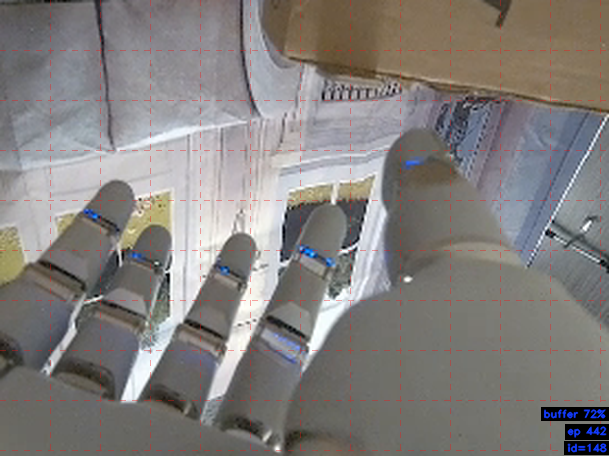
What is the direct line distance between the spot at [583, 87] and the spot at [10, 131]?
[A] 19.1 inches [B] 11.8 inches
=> A
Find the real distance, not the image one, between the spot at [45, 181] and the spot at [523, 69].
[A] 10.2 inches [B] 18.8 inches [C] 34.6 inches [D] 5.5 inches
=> B
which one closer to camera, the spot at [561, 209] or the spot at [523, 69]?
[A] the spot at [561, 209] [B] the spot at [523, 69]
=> B
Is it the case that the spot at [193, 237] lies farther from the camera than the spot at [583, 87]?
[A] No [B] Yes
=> B
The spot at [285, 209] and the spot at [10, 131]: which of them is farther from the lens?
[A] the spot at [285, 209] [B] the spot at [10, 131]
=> A
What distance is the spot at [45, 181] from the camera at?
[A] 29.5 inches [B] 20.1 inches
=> B
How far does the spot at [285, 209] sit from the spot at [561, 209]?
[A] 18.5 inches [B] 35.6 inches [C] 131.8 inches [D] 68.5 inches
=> D
